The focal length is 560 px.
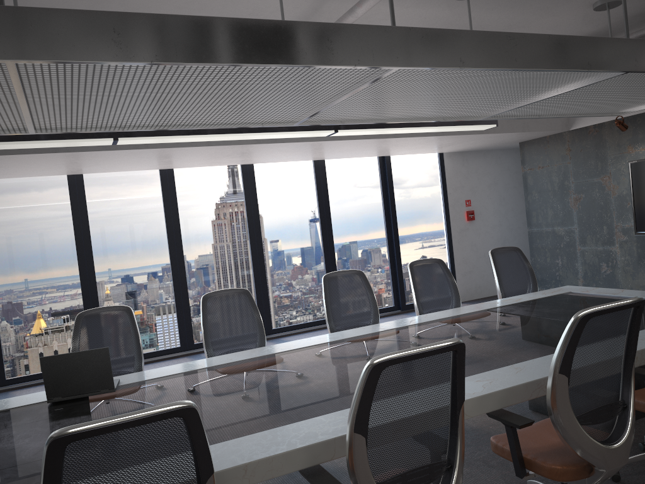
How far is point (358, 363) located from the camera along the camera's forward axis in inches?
131

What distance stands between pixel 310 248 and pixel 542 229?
3.66 metres

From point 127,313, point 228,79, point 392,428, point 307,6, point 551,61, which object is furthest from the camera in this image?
point 307,6

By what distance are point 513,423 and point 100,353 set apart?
88.4 inches

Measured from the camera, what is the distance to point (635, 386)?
12.7ft

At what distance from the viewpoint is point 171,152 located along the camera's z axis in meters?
6.03

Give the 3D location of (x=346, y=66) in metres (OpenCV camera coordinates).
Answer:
(0.11, -0.79, 2.52)

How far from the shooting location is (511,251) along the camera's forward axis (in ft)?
18.2

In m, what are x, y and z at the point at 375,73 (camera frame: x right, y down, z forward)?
(0.26, -0.84, 2.78)

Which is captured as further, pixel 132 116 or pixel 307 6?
pixel 307 6

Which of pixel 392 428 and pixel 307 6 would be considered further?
pixel 307 6

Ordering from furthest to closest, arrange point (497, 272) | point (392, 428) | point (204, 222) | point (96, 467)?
point (204, 222) → point (497, 272) → point (392, 428) → point (96, 467)

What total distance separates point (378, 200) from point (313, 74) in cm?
641

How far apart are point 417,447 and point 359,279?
2.88 m

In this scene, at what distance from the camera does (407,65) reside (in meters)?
2.66

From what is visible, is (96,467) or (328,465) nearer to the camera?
(96,467)

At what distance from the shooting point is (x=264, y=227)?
26.9 ft

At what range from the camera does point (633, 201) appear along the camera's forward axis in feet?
23.5

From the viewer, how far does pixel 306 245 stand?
848cm

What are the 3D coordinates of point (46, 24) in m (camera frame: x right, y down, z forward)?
(-1.00, -0.79, 2.02)

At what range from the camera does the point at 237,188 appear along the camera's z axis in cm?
805

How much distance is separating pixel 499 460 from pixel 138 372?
2400mm

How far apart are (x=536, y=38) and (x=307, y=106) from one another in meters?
1.33
